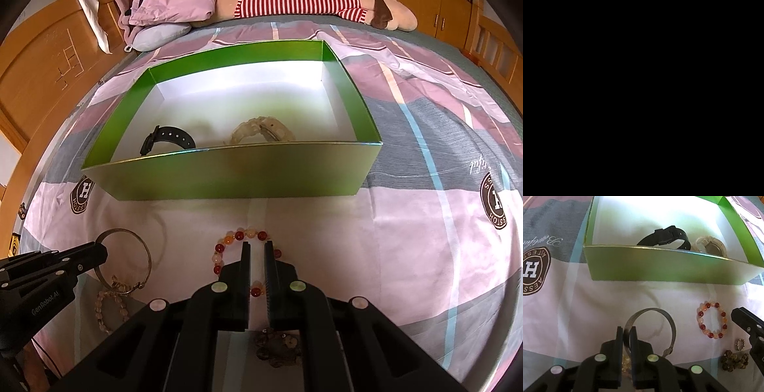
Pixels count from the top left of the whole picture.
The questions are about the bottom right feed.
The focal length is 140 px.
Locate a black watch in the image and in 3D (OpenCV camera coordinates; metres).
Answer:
(665,239), at (0.026, -0.060, 0.149)

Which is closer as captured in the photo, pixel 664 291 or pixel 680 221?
pixel 664 291

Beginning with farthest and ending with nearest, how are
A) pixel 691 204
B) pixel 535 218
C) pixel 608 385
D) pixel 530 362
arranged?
pixel 691 204
pixel 535 218
pixel 530 362
pixel 608 385

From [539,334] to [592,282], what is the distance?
98mm

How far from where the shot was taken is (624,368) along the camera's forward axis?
0.478ft

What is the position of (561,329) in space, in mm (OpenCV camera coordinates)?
(-97, 43, 145)

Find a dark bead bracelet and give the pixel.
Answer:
(734, 359)

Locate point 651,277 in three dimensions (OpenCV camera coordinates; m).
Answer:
(0.010, -0.021, 0.183)

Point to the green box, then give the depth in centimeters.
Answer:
(671, 268), 16.1 centimeters

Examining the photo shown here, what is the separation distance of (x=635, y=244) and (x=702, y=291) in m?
0.13

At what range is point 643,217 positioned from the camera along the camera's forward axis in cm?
23.7

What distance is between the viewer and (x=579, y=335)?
14.8cm

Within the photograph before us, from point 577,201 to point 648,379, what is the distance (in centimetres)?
31.7

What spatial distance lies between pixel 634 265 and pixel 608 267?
0.092ft

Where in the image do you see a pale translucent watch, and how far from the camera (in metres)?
(712, 246), 0.207 metres

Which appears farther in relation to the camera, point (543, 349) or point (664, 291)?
point (664, 291)

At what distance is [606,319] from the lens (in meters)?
0.16

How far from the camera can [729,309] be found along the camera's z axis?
0.21m

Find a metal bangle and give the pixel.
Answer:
(668, 323)

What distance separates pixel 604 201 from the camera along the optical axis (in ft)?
0.76

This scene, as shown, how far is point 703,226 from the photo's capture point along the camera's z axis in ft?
0.89

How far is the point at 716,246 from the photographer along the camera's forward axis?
20.3 cm

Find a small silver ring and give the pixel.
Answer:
(740, 344)
